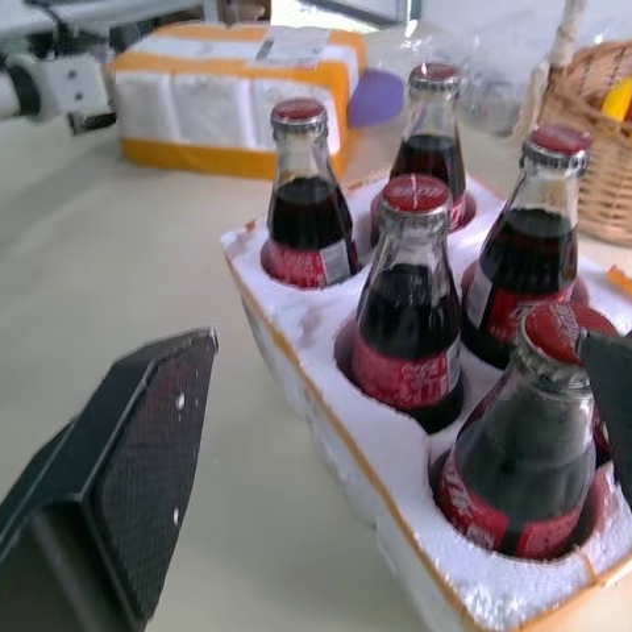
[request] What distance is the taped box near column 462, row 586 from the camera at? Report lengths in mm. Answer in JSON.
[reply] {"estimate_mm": 163}
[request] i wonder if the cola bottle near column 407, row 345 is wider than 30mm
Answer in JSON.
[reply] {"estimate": true}
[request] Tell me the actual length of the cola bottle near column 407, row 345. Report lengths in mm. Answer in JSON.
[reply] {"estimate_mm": 99}
